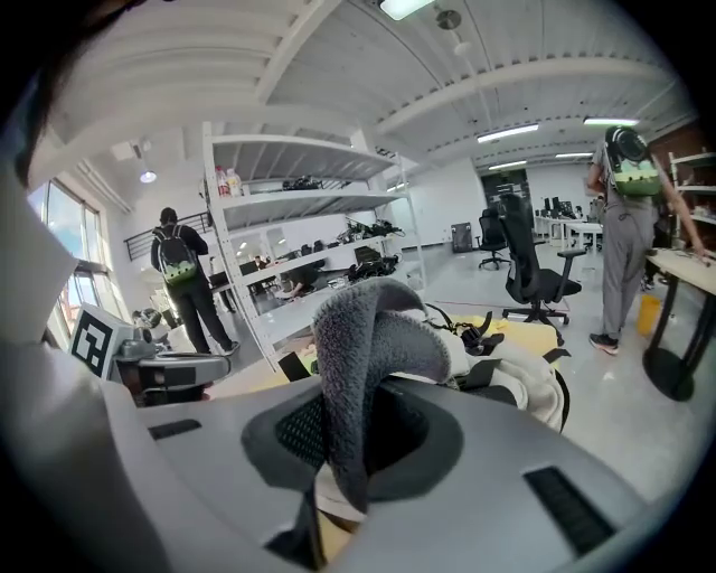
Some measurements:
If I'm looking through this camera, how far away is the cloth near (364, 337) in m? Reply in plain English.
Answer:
The cloth near (364, 337) appears at a camera distance of 0.07 m.
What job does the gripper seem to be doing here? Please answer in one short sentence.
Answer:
It seems to be handling a piece of fuzzy grey fabric.
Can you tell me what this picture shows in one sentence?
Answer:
A wide fisheye view of a bright workspace with fuzzy grey fabric up close, white metal shelves, black office chairs and two people wearing backpacks.
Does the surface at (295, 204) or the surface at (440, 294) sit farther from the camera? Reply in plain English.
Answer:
Measured from the camera, the farther of the surface at (295, 204) and the surface at (440, 294) is the surface at (440, 294).
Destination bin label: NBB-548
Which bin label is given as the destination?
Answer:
Bin NBB-548
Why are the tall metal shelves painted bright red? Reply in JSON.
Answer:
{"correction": "The tall metal shelves are white, not bright red."}
